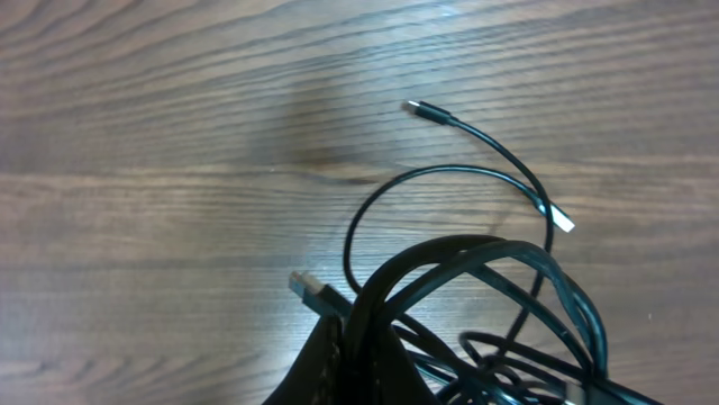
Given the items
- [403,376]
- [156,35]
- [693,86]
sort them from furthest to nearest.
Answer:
1. [693,86]
2. [156,35]
3. [403,376]

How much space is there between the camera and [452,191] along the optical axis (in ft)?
0.914

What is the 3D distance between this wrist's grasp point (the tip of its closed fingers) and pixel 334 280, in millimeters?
204

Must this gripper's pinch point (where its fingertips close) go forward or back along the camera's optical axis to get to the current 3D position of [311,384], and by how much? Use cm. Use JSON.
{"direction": "back", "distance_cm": 3.5}

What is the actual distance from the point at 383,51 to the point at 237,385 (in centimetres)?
30.2

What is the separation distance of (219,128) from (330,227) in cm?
10.8

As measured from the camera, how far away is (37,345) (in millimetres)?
304

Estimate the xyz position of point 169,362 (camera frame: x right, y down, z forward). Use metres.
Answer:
(-0.166, 0.138, 0.313)

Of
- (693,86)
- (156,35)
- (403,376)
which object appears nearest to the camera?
(403,376)

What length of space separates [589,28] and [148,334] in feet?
1.348

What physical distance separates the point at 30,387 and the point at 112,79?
0.917 feet

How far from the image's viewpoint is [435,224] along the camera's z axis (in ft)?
0.937

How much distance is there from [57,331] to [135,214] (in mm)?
130

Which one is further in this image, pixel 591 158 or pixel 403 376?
pixel 591 158

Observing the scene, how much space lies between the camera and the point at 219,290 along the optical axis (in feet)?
0.969

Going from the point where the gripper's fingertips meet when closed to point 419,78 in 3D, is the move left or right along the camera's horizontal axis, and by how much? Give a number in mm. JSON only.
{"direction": "right", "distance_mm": 42}

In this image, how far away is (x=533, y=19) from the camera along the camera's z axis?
24.6 cm

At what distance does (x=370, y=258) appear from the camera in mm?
292

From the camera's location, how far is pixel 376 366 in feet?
0.217

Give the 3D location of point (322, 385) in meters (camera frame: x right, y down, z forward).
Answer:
(-0.006, 0.031, 0.062)

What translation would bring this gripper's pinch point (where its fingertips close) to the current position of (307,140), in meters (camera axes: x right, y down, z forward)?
(-0.038, -0.079, 0.168)

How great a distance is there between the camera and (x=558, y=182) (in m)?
0.280

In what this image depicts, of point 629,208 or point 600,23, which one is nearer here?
point 600,23

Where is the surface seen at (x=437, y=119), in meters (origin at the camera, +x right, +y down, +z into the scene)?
(0.055, -0.060, 0.262)

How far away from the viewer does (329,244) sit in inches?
11.30

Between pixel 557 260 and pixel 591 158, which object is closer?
pixel 591 158

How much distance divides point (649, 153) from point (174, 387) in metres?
0.437
